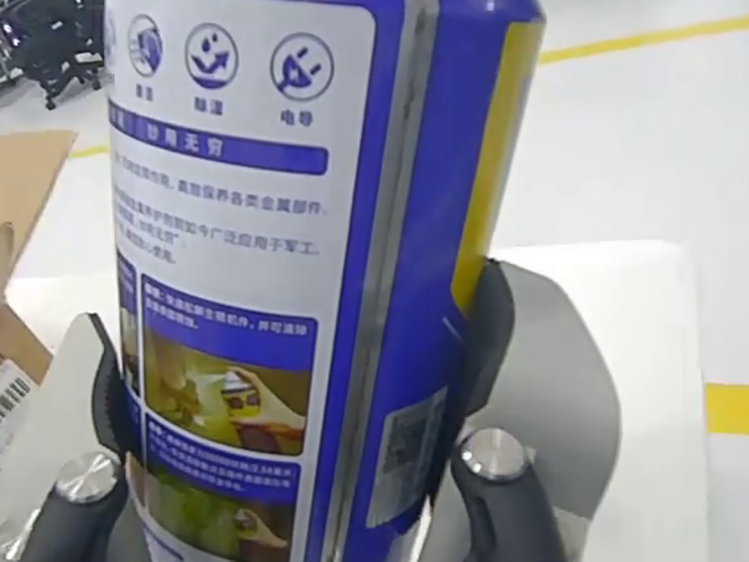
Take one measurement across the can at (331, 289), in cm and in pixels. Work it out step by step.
True size ≈ 5.3 cm
Edges: (121, 279), (471, 296)
Size in the image = √((471 − 121)² + (296 − 279)²) = 350 px
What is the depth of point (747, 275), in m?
1.212
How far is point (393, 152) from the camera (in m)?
0.076
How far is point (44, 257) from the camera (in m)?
2.476
